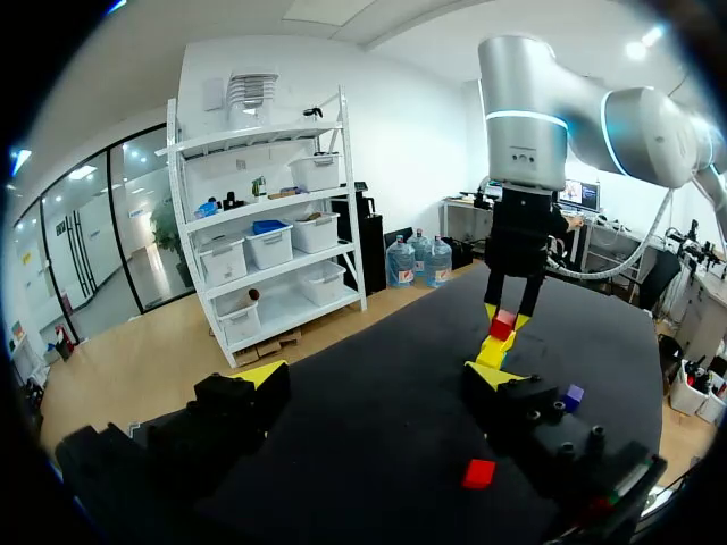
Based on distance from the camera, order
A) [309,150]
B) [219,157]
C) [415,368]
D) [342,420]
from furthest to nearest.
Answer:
1. [309,150]
2. [219,157]
3. [415,368]
4. [342,420]

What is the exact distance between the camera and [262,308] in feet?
5.407

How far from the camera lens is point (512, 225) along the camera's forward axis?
0.745 feet

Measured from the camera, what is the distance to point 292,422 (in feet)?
0.966

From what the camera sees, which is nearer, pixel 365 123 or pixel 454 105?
pixel 365 123

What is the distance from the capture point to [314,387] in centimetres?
36.3

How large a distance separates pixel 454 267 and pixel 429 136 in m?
1.503

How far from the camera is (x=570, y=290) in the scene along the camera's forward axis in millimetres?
568

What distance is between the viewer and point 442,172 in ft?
8.449

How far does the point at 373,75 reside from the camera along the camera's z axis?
5.615 feet

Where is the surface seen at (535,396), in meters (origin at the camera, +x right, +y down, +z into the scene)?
(0.055, 0.041, 0.060)

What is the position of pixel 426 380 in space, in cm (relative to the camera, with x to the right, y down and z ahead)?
(8.6, 17.2, 36.5)

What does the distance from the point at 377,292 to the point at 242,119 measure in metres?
1.727

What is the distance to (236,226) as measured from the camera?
1.474 m

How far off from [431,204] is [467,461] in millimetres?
2657

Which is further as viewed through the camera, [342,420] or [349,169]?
[349,169]

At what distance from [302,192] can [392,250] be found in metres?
0.998

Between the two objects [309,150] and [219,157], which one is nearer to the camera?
[219,157]

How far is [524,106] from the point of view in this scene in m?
0.153

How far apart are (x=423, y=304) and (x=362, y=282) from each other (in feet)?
4.122

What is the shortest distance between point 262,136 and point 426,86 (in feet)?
6.741

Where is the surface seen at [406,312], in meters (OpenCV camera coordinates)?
(0.075, 0.083, 0.558)

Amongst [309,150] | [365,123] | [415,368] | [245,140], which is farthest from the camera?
[365,123]
